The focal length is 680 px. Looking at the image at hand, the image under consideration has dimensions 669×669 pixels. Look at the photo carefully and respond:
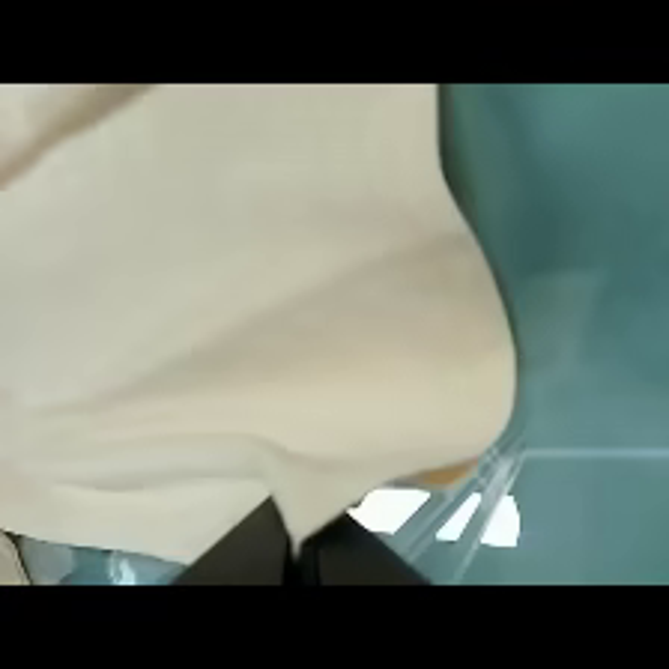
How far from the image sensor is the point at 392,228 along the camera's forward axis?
186 millimetres

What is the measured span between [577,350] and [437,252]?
0.143 ft

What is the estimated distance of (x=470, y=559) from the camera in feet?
0.737

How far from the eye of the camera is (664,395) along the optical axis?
6.33 inches

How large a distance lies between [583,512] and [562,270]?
0.070 meters

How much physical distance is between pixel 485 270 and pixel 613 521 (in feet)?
0.249

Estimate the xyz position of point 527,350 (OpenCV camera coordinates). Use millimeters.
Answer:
(62, -6, 180)

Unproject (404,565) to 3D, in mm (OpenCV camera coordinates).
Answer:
(23, 40, 141)

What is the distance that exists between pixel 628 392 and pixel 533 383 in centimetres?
2.4

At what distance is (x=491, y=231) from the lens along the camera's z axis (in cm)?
17.2

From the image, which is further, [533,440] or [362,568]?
[533,440]

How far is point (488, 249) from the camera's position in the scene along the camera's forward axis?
6.87 inches

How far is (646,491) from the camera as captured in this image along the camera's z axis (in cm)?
17.4

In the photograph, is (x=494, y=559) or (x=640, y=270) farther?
(x=494, y=559)

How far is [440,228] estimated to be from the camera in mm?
179

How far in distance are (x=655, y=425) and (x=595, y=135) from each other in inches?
2.75

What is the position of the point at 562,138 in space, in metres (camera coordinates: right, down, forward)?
(0.060, -0.051, 0.151)

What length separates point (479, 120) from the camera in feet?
0.530

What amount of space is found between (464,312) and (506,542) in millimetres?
76

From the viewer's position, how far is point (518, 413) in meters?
0.190
